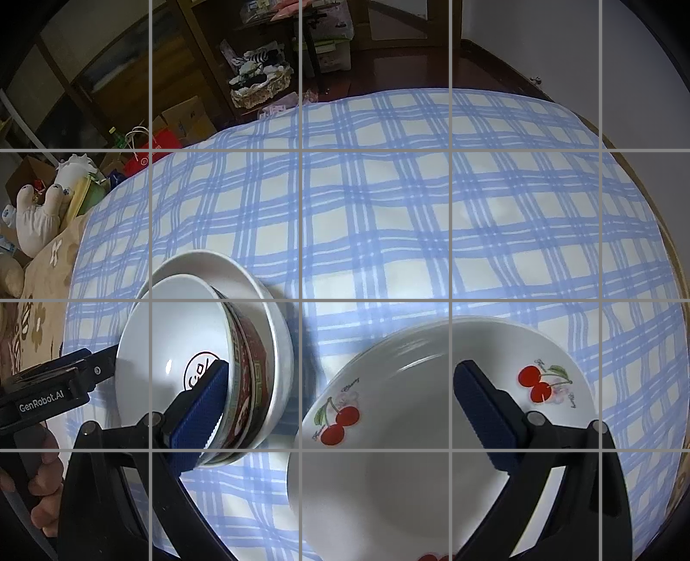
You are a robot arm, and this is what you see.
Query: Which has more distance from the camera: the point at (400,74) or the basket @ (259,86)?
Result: The point at (400,74)
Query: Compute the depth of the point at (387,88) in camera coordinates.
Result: 101.3 cm
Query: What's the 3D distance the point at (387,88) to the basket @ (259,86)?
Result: 60.3 cm
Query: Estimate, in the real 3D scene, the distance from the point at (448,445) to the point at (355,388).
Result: 7.2 cm
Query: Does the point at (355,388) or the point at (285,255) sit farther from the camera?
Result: The point at (285,255)
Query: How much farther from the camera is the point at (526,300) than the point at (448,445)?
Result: 2.0 cm
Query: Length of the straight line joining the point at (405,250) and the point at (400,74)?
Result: 144.6 cm
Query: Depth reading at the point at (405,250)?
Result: 18.3 cm
